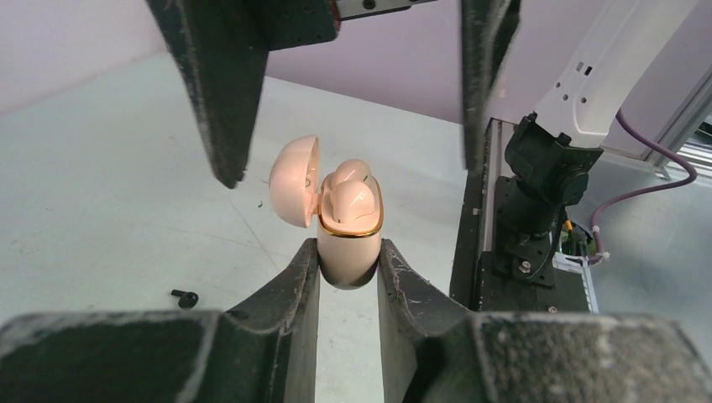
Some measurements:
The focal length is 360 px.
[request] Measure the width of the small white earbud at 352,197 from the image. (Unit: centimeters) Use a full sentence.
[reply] From the image, the width of the small white earbud at 352,197 is estimated at 1.4 cm.
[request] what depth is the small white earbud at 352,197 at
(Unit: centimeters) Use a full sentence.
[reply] The camera is separated from the small white earbud at 352,197 by 11.4 cm.
